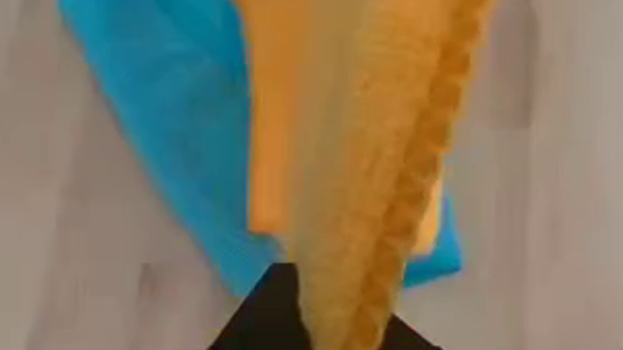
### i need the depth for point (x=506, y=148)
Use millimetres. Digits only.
348

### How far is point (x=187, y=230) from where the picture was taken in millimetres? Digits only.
320

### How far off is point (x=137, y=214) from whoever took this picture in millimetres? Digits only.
320

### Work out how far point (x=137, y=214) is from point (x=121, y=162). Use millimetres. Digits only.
28

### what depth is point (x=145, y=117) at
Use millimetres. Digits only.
329

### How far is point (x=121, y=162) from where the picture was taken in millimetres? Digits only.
326

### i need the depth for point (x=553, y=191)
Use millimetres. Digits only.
344

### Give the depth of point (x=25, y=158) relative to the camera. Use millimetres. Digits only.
322

